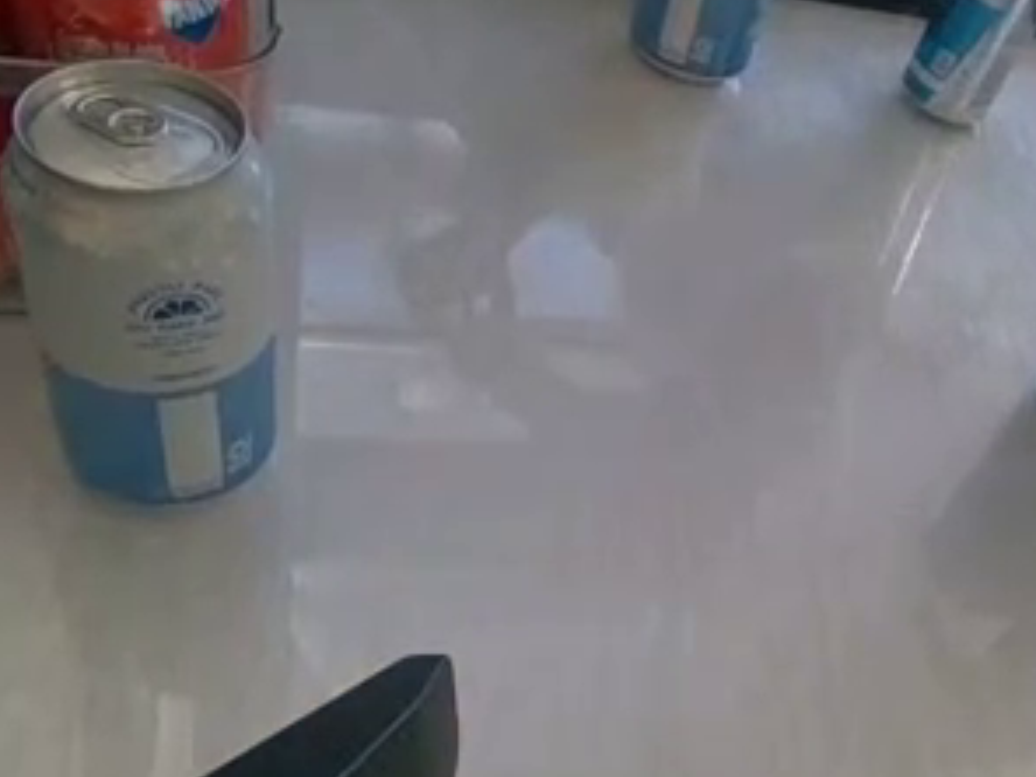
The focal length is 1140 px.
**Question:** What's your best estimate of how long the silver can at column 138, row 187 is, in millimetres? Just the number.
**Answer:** 123

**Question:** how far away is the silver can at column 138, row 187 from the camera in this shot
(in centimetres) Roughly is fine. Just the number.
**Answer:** 27

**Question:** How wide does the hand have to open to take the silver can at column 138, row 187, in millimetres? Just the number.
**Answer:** 61

